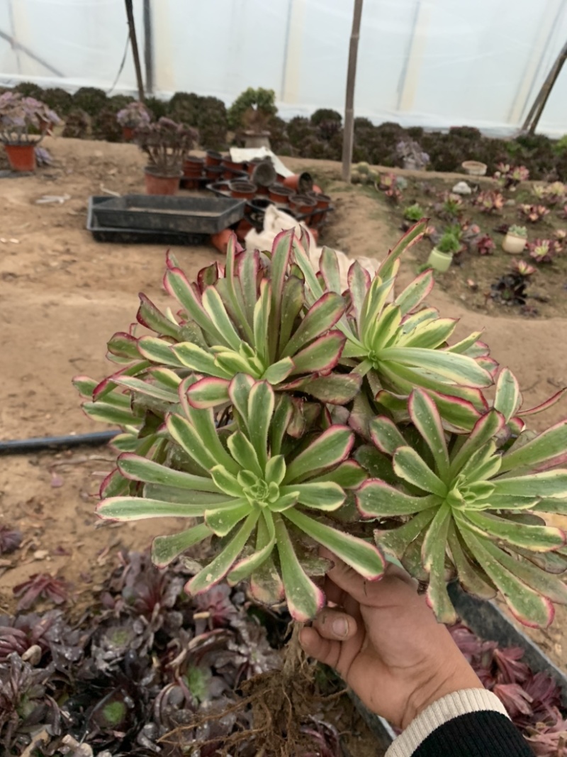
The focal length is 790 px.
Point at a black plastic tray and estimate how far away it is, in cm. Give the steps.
Location: (168, 213)
Opposite edges: (93, 211), (244, 214)
Apparent size = √((244 − 93)² + (214 − 211)²) = 151 px
Actual size ≈ 52.0 cm
Distance from the camera = focal length × actual size / apparent size = 790 × 52.0 / 151 = 272.1 cm
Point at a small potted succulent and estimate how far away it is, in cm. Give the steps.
Location: (164, 154)
Opposite edges: (161, 194), (167, 118)
Apparent size = √((167 − 161)² + (194 − 118)²) = 76 px
Actual size ≈ 31.3 cm
Distance from the camera = focal length × actual size / apparent size = 790 × 31.3 / 76 = 325.4 cm
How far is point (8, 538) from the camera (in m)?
1.173
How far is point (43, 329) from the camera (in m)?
1.797
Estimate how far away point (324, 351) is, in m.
0.551
